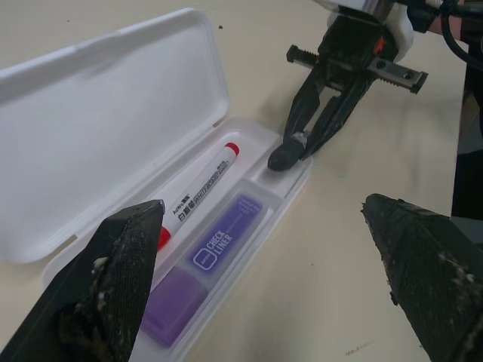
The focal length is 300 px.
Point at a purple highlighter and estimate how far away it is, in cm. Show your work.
Position in the image: (178, 296)
Edges: (150, 335), (248, 197)
Apparent size = √((248 - 150)² + (335 - 197)²) = 169 px
Actual size ≈ 10.3 cm
Depth = focal length · actual size / apparent size = 300 · 10.3 / 169 = 18.3 cm
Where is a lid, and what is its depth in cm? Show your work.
Position in the image: (98, 112)
Edges: (73, 46), (125, 198)
Apparent size = √((125 - 73)² + (198 - 46)²) = 161 px
Actual size ≈ 9.4 cm
Depth = focal length · actual size / apparent size = 300 · 9.4 / 161 = 17.5 cm
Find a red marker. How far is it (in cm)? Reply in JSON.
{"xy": [186, 203], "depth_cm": 20.9}
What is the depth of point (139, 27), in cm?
18.4
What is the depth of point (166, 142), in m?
0.224
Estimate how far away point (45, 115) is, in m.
0.154
